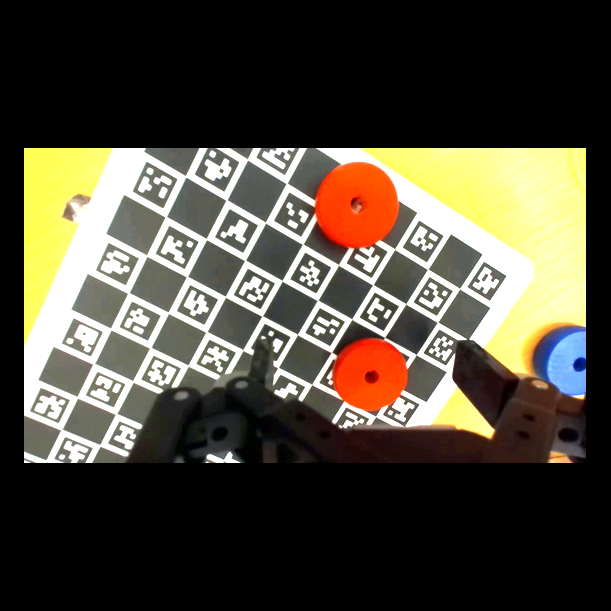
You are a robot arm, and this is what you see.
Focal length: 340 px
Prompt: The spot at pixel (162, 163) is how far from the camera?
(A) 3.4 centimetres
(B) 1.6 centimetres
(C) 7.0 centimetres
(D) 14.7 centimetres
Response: D

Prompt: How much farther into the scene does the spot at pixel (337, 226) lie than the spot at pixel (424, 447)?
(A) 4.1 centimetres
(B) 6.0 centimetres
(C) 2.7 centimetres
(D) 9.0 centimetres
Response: B

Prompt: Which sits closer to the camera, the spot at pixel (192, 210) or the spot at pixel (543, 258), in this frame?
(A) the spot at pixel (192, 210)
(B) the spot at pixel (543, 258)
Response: A

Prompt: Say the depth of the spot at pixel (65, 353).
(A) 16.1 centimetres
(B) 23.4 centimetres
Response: A

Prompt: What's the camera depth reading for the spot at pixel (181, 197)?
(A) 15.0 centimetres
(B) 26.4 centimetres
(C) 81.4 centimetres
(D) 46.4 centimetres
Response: A

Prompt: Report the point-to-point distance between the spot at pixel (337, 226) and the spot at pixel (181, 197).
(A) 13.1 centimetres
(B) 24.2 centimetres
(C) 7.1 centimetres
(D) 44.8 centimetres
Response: C

